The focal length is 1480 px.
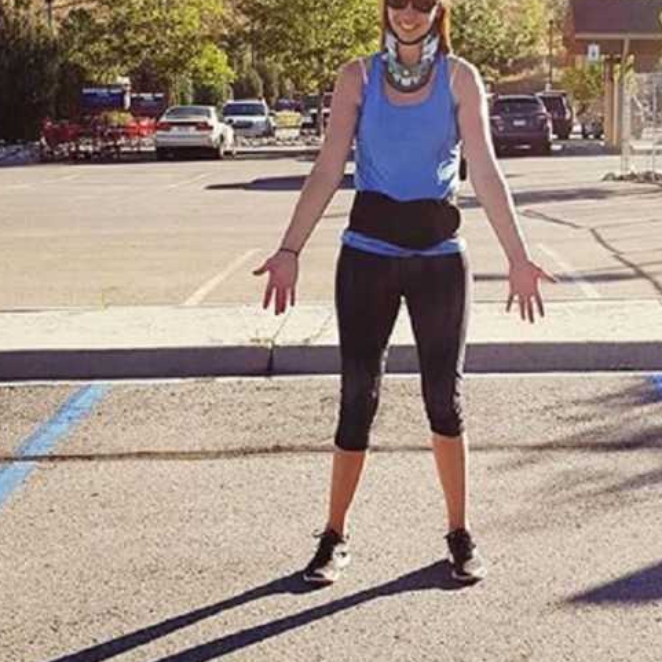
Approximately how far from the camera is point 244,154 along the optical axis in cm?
4452

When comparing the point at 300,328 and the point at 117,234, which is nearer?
the point at 300,328

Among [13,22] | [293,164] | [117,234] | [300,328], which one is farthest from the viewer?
[13,22]

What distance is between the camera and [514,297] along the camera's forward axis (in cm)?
505

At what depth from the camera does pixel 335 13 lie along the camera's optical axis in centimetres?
5437

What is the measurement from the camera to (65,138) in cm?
4190

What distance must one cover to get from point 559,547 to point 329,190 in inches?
57.7

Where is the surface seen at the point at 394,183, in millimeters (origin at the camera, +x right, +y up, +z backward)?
(199, 464, -4650)

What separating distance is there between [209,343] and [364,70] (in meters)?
3.96

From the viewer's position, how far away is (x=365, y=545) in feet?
17.1

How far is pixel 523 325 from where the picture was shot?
28.9 feet

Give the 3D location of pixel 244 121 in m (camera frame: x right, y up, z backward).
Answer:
(-3.11, 7.53, -53.33)

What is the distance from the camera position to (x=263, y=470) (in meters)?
6.25

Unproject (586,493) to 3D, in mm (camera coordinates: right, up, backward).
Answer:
(997, -633, -5747)

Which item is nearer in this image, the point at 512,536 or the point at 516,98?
the point at 512,536

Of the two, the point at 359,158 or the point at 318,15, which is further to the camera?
the point at 318,15

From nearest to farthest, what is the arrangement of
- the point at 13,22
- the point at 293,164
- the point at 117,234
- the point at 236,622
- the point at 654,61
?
the point at 236,622 → the point at 117,234 → the point at 293,164 → the point at 13,22 → the point at 654,61

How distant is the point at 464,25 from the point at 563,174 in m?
48.0

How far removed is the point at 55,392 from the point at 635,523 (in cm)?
374

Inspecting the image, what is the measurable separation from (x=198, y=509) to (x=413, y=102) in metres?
1.92

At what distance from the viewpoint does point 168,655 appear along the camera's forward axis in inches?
168

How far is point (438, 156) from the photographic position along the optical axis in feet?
15.2

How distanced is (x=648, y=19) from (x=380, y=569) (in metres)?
55.9
